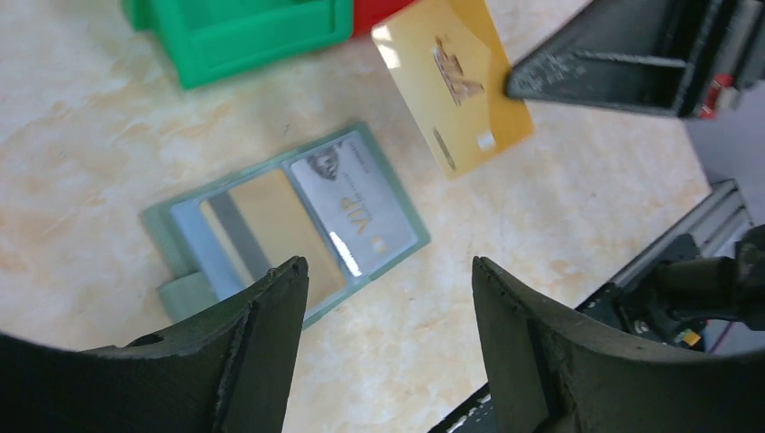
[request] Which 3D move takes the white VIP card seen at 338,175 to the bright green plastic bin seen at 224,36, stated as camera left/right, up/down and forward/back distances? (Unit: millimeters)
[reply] Left 55 mm, up 70 mm, back 57 mm
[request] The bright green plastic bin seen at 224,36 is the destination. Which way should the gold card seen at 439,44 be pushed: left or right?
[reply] Left
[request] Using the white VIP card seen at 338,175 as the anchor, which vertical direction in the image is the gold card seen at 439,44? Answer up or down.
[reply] Up
